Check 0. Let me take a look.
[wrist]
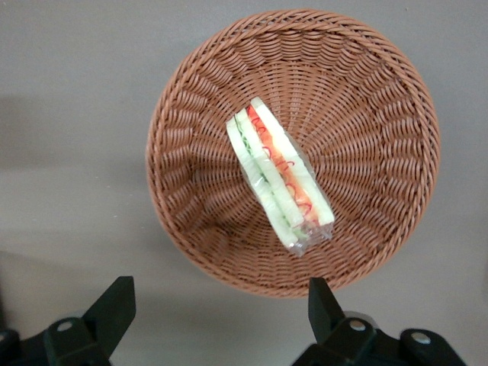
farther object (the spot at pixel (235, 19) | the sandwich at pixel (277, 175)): spot at pixel (235, 19)
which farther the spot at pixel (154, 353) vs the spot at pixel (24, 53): spot at pixel (154, 353)
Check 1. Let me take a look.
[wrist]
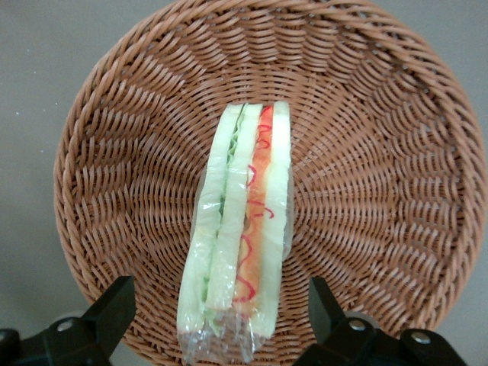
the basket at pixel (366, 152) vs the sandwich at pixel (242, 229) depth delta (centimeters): 8.0
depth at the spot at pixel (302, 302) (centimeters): 25.6
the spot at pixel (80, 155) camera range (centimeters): 20.7
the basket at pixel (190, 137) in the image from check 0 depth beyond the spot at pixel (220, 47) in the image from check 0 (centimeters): 6.5
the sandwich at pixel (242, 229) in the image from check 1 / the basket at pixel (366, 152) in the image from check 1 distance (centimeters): 13.2
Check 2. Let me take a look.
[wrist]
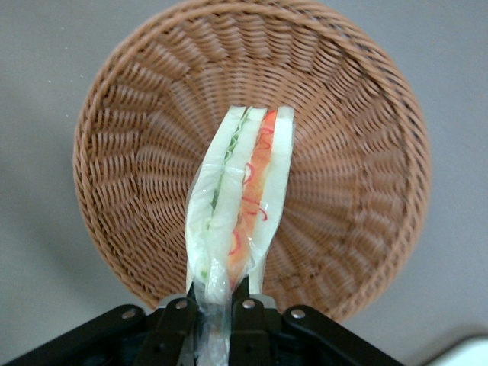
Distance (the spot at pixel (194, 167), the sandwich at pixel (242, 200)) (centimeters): 14.0
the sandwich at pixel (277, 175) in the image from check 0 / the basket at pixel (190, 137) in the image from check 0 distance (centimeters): 12.9
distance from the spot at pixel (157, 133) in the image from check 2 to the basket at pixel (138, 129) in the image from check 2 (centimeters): 1.9
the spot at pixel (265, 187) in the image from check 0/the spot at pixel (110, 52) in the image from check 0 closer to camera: spot at pixel (265, 187) in the image from check 0
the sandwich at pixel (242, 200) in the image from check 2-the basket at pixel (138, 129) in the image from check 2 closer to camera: sandwich
